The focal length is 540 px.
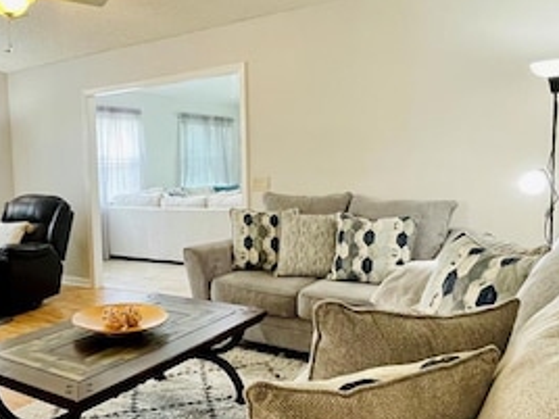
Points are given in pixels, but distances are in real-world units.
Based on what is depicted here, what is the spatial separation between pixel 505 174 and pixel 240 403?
87.1 inches

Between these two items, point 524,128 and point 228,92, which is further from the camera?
point 228,92

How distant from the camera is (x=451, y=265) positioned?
2.07 metres

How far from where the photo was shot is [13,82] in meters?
5.52

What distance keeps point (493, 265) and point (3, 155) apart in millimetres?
5239

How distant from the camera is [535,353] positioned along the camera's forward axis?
0.93 metres

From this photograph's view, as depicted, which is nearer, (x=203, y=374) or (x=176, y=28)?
(x=203, y=374)

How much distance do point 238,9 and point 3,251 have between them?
8.90ft

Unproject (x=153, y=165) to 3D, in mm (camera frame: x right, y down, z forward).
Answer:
(-2053, -696, 8455)

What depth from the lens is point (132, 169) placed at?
26.0 feet

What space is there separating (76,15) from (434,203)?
119 inches

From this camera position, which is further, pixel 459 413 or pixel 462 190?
pixel 462 190

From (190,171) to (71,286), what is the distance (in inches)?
170

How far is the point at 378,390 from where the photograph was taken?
87 cm

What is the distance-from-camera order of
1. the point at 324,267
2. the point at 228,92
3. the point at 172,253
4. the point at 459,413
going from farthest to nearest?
the point at 228,92, the point at 172,253, the point at 324,267, the point at 459,413

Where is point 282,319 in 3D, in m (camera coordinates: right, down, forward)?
(-0.01, 0.66, 3.31)

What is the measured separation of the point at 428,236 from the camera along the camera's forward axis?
11.9ft

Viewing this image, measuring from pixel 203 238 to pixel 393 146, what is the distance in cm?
289

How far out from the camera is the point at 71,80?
5178 mm

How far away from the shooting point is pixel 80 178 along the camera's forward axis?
5.25 m

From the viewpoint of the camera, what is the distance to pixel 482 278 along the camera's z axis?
187cm

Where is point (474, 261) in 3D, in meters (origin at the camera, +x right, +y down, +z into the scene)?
(0.61, 0.17, 1.98)

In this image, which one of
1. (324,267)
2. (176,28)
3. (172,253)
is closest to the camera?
(324,267)
